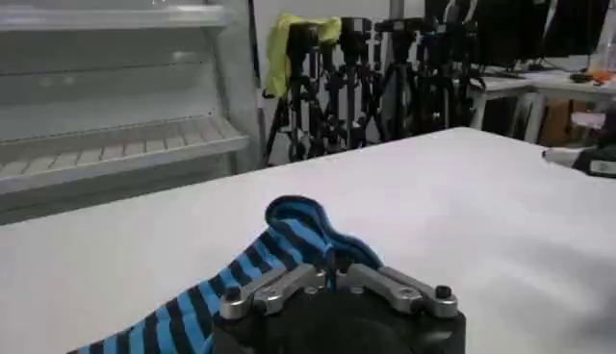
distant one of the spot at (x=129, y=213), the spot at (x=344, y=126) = the spot at (x=344, y=126)
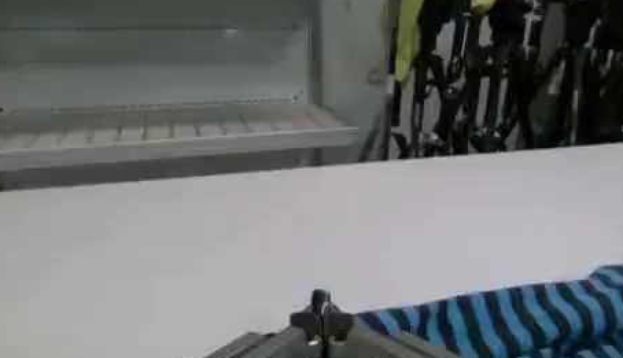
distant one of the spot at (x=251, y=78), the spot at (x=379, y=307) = the spot at (x=251, y=78)
